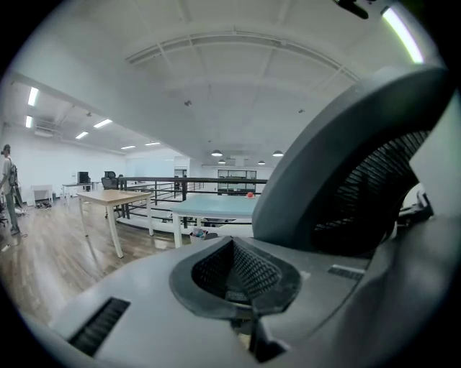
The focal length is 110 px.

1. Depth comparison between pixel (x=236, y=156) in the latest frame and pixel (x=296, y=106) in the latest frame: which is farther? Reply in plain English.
The more distant is pixel (x=236, y=156) in the latest frame.
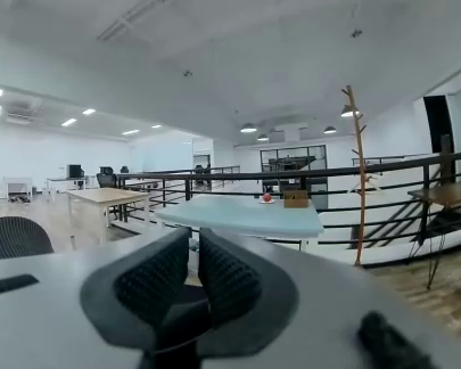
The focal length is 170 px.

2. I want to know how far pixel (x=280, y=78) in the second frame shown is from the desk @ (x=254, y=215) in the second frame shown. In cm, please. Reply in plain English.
About 471 cm apart.
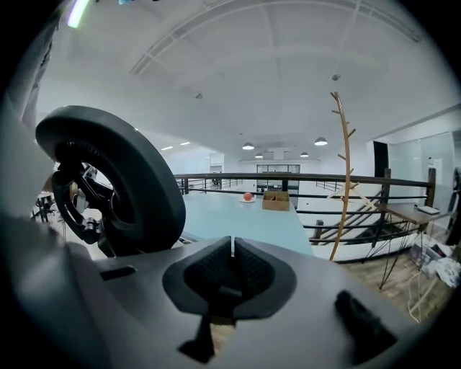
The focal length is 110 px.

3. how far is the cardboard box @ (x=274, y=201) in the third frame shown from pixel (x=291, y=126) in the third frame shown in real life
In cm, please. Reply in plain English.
Somewhere around 555 cm.
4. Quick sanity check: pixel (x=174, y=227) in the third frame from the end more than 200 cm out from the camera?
No
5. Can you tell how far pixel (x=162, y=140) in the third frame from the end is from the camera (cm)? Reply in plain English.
It's 325 cm away.
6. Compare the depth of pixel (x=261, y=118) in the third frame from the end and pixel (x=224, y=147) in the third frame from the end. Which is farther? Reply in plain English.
My answer is pixel (x=224, y=147) in the third frame from the end.
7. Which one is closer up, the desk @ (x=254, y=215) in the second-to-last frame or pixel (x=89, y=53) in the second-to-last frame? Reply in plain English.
The desk @ (x=254, y=215) in the second-to-last frame is the nearer one.
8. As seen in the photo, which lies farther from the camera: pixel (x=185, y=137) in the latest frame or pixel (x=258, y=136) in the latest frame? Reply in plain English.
I think pixel (x=258, y=136) in the latest frame.
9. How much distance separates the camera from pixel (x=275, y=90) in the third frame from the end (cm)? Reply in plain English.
Depth: 255 cm.
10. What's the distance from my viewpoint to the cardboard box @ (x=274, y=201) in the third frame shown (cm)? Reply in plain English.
82 cm from the camera.
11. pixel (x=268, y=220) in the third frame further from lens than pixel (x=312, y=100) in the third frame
No
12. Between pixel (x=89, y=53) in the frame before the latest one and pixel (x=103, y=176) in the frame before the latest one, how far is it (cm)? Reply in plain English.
Looks like 251 cm.
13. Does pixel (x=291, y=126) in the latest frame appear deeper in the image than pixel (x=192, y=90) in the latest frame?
Yes
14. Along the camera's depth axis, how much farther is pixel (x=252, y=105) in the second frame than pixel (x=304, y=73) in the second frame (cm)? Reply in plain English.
The gap is 196 cm.
